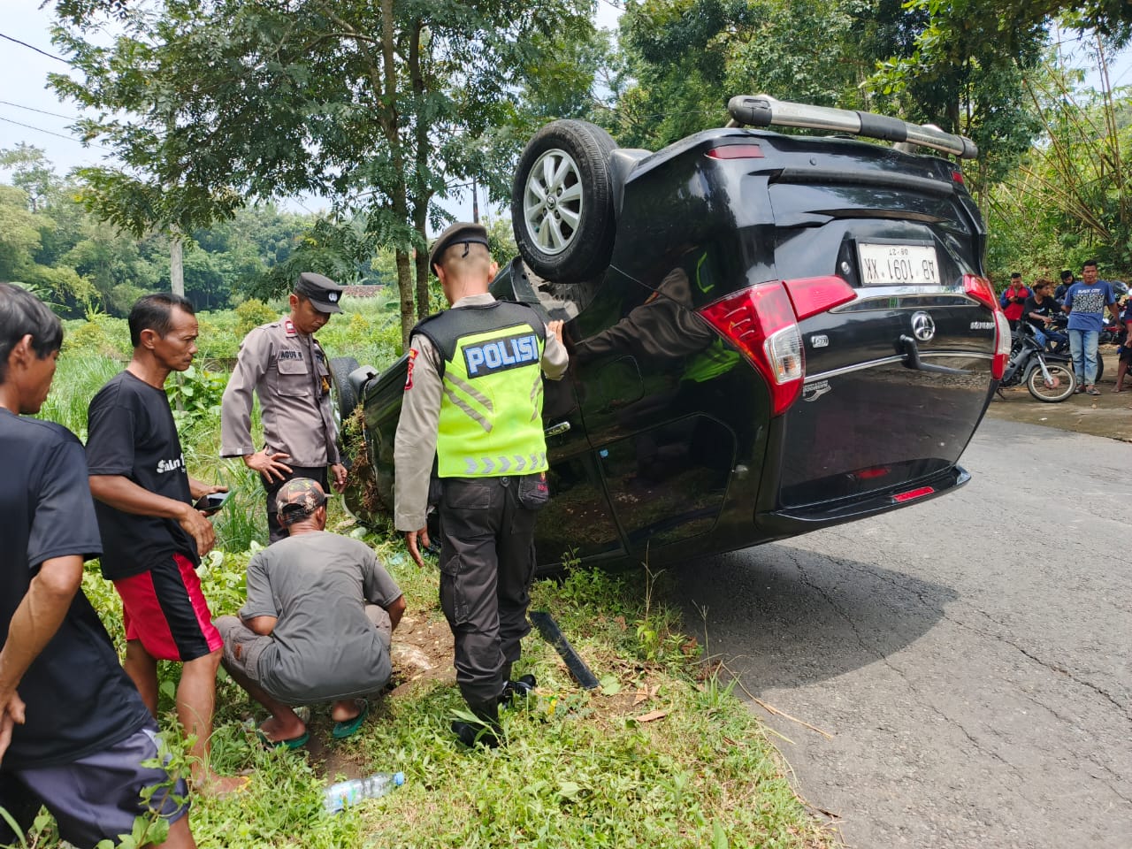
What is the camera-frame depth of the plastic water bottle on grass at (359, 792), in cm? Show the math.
Opposite edges: (323, 803), (404, 775)
Actual size parallel to the image plane ~ 27.9 cm
Size in the image = sqrt((404 - 323)**2 + (803 - 775)**2) = 86 px
Focal length ~ 750 px
Depth = focal length * actual size / size in the image = 750 * 27.9 / 86 = 243.3 cm
